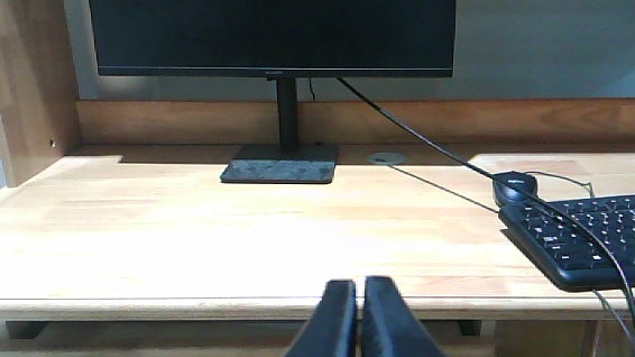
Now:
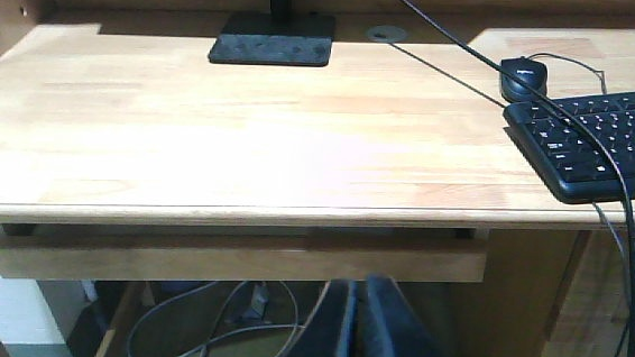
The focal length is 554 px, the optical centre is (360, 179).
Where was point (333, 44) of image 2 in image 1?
[337, 166]
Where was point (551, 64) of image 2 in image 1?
[540, 179]
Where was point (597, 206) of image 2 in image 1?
[598, 293]
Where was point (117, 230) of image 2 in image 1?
[121, 330]
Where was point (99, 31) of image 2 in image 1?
[120, 161]
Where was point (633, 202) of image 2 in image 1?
[633, 289]
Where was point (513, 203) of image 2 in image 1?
[514, 292]
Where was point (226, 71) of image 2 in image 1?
[236, 188]
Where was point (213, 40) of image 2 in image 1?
[225, 166]
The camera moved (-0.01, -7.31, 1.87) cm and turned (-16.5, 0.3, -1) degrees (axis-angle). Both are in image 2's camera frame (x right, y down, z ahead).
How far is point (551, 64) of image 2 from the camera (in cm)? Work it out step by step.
Same point in image 1: (540, 179)
Lens distortion: small
With the camera's turn undone = (540, 179) rotated by (16.5, -0.3, 1) degrees = (546, 18)
Parallax in y = 18 - 64 = -46 px
Pixels from centre = 18 - 179 = -161 px
Depth = (focal length × move down - pixels from centre × move ahead) / parallax = (554 × (-7.31) - (-161) × 1.87) / (-46) = (-4049.74 - (-301.07)) / (-46) = -3748.67 / (-46) = 81.5 cm
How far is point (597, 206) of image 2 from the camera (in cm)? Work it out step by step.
Same point in image 1: (598, 293)
Lens distortion: small
With the camera's turn undone = (598, 293) rotated by (16.5, -0.3, 1) degrees = (590, 136)
Parallax in y = 136 - 206 = -70 px
Pixels from centre = 136 - 179 = -43 px
Depth = (focal length × move down - pixels from centre × move ahead) / parallax = (554 × (-7.31) - (-43) × 1.87) / (-70) = (-4049.74 - (-80.41)) / (-70) = -3969.33 / (-70) = 56.7 cm
